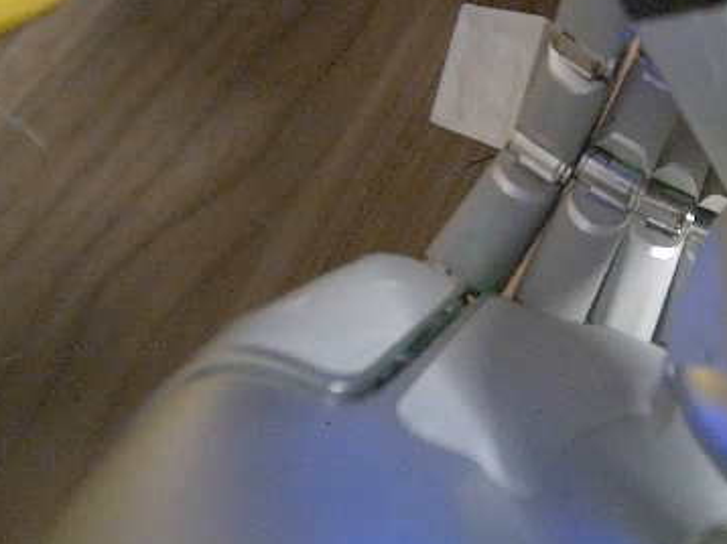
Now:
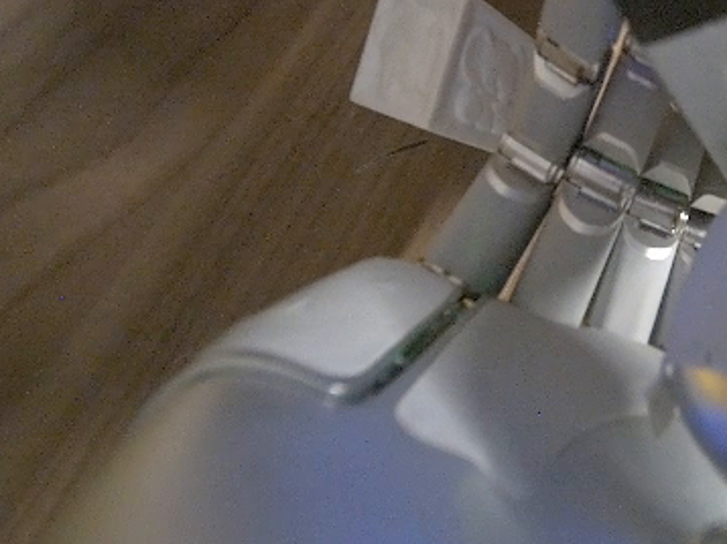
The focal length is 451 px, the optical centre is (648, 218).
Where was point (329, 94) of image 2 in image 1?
[413, 116]
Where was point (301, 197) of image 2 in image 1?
[388, 212]
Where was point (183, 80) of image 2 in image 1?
[296, 111]
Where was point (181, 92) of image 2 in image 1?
[295, 122]
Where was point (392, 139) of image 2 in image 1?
[465, 155]
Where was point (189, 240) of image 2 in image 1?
[299, 254]
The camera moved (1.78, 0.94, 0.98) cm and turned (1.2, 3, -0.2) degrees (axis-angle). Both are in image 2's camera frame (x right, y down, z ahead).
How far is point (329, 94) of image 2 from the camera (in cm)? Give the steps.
Match in image 1: (413, 116)
Lens distortion: small, but non-square pixels can throw off triangulation
Depth ≈ 19.4 cm
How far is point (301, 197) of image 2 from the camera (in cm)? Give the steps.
Match in image 1: (388, 212)
Lens distortion: small
With the camera's turn undone = (388, 212) rotated by (-1.2, -3, 0.2) degrees = (356, 220)
Disparity in x = 356 - 301 = 55 px
Pixels from centre = 356 - 648 = -292 px
Depth = (focal length × move right - pixels from centre × move ahead) / disparity = (451 × 1.78 - (-292) × 0.98) / 55 = (802.78 - (-286.16)) / 55 = 1088.94 / 55 = 19.8 cm
